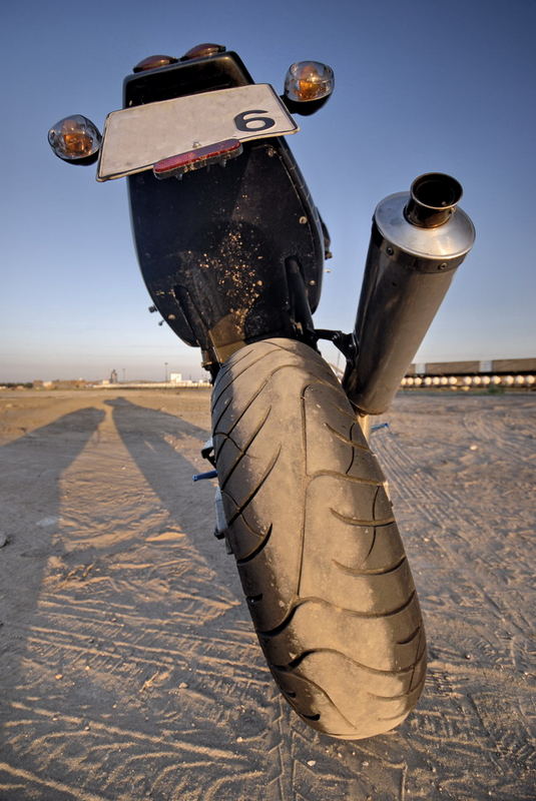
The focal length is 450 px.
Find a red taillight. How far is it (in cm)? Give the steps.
Location: (197, 158)
Edge pixels: (153, 171), (241, 145)
Span in the image = √((241 - 153)² + (171 - 145)²) = 92 px
Physical span ≈ 12.1 cm
Distance = focal length · physical span / span in the image = 450 · 12.1 / 92 = 59.2 cm
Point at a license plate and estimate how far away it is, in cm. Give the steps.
Location: (189, 127)
Edge pixels: (101, 149), (282, 103)
Span in the image = √((282 - 101)² + (149 - 103)²) = 187 px
Physical span ≈ 26.5 cm
Distance = focal length · physical span / span in the image = 450 · 26.5 / 187 = 63.8 cm
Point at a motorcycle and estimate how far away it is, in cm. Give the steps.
Location: (275, 364)
Edge pixels: (204, 44), (380, 730)
Span in the image = √((380 - 204)² + (730 - 44)²) = 708 px
Physical span ≈ 88.8 cm
Distance = focal length · physical span / span in the image = 450 · 88.8 / 708 = 56.4 cm
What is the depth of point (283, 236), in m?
0.840
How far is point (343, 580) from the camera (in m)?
0.462
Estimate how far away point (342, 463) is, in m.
0.497
